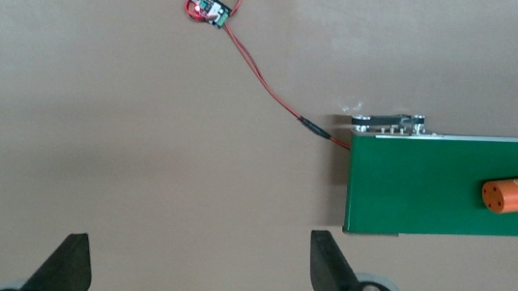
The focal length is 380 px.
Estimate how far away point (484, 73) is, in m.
0.603
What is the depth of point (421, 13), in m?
0.588
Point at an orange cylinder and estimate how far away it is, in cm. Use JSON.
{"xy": [509, 195], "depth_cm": 52.0}
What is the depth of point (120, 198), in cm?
61.6
